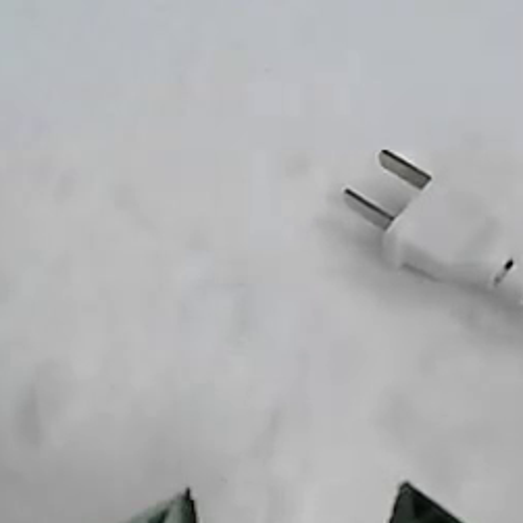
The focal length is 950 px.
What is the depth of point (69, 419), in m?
0.179
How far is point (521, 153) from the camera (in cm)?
19.0
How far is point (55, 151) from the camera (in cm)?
20.0
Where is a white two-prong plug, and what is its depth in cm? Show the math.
Pixel: (444, 234)
Endpoints: (439, 280), (479, 200)
Size in pixels = √((479 − 439)² + (280 − 200)²) = 89 px
Physical size ≈ 1.7 cm
Depth = focal length × physical size ÷ size in pixels = 950 × 1.7 ÷ 89 = 18.1 cm
